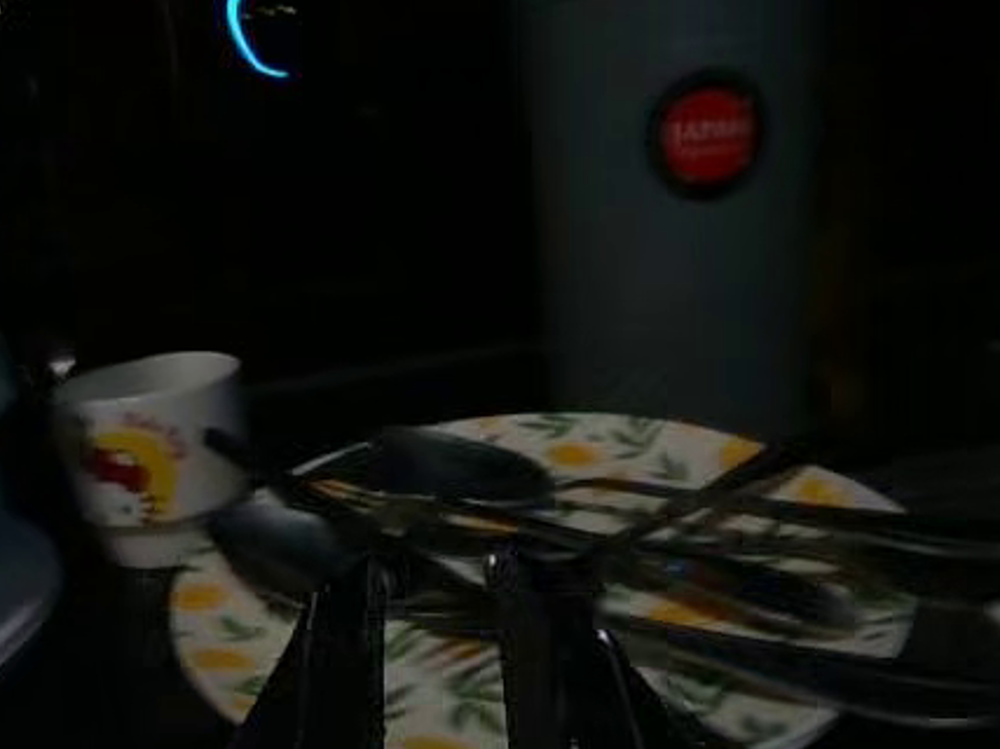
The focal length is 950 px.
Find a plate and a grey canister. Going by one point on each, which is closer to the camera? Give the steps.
Plate: at (443, 684), depth ≈ 21.8 cm
Grey canister: at (666, 31), depth ≈ 34.6 cm
Compare the depths: 21.8 < 34.6
Answer: plate
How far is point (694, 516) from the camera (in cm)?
25.7
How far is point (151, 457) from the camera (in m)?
0.383
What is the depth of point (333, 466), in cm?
31.4
